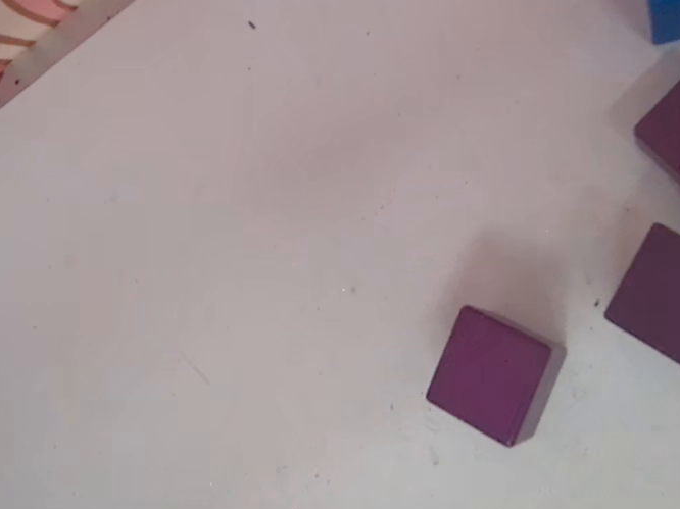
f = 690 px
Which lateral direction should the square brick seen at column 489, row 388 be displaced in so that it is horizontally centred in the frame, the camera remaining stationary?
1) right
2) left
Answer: 2) left
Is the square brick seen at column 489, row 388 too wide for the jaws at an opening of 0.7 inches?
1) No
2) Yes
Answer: 2) Yes
